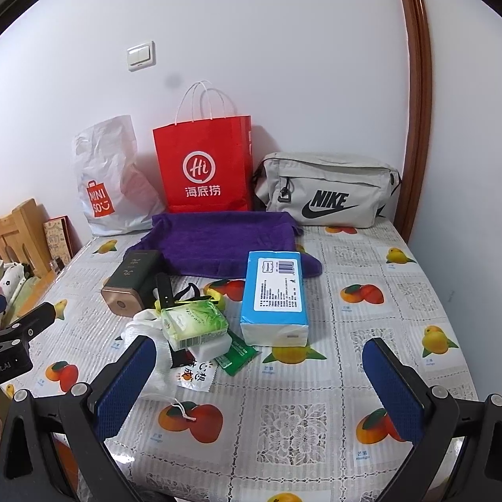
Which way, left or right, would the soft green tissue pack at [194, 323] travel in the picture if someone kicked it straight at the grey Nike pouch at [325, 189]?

right

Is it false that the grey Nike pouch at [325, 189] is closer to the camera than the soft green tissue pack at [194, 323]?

yes

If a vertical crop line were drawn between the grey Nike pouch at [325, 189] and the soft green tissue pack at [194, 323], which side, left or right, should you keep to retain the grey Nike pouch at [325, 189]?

right

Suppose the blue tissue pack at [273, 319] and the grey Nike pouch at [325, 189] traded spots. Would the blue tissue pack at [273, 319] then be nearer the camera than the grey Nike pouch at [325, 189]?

no

